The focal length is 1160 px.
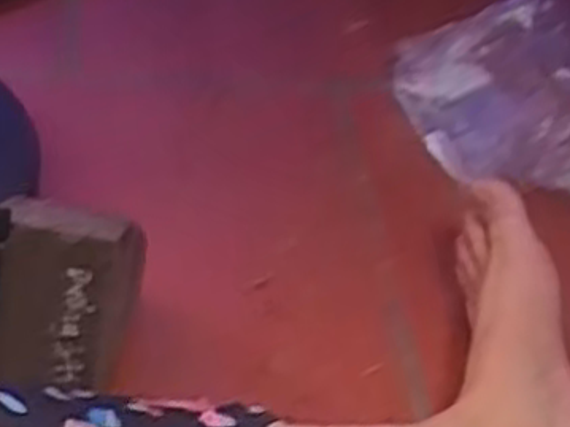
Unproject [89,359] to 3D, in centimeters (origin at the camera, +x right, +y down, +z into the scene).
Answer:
(-9.8, 7.4, 58.1)

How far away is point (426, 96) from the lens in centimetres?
83.8

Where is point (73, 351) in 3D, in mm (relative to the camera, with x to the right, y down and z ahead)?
(-105, 69, 573)

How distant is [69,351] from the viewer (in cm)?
57.2

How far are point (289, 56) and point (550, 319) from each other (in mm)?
338

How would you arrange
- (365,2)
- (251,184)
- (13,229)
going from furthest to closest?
(365,2)
(251,184)
(13,229)

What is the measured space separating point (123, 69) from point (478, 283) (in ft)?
1.05

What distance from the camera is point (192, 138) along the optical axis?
80.1cm

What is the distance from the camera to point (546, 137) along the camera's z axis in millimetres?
763

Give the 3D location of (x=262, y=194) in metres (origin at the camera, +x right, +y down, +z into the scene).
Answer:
(-0.015, -0.013, 0.760)

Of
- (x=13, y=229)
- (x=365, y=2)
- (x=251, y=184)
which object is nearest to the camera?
(x=13, y=229)

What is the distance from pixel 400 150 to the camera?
2.674 feet

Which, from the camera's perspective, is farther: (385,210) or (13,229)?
(385,210)

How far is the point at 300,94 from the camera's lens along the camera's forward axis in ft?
2.78

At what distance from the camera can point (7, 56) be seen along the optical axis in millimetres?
849

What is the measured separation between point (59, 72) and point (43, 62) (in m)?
0.02

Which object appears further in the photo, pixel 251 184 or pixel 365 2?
pixel 365 2

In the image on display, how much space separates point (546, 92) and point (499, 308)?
198mm

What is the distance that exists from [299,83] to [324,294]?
0.675 feet

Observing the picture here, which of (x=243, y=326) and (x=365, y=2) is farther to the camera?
(x=365, y=2)

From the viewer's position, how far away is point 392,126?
0.83 metres

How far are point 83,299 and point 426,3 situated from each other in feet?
1.51

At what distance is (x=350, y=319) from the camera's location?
2.286 ft
